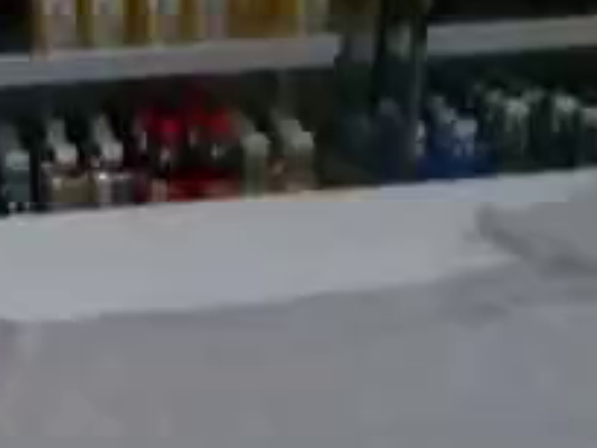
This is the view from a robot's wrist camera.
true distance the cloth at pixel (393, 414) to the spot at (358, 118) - 1027 mm
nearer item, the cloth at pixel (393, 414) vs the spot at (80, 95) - the cloth at pixel (393, 414)
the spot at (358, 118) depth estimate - 1451 mm
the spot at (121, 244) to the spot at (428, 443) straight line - 253 mm
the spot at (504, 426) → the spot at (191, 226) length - 260 mm
